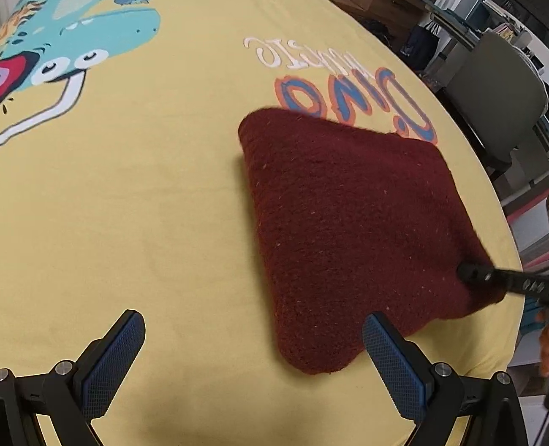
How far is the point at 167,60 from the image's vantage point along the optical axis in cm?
32.0

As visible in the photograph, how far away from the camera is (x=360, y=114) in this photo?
36.5 centimetres

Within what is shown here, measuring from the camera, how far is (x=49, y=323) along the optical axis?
0.509 ft

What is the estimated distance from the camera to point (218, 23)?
0.407m

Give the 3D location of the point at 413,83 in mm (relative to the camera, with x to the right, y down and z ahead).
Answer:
(363, -361, 533)

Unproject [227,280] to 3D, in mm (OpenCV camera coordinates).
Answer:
(-40, 49, 218)

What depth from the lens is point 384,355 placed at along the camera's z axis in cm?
8.8

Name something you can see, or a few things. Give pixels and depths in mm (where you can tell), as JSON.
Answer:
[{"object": "folded dark red knitted garment", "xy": [356, 222], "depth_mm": 203}, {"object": "grey chair", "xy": [494, 92]}]

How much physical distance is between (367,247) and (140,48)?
44.6 cm

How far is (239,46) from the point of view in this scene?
0.375 m

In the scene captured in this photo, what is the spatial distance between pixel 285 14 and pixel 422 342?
73.8 centimetres

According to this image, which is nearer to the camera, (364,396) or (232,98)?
(364,396)

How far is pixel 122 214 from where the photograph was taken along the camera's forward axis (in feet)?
0.700

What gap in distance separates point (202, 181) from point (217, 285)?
10.3cm

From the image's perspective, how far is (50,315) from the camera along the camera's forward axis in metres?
0.159

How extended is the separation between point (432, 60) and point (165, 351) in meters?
2.038

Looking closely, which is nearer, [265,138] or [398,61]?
[265,138]

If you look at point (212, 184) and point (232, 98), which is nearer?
point (212, 184)
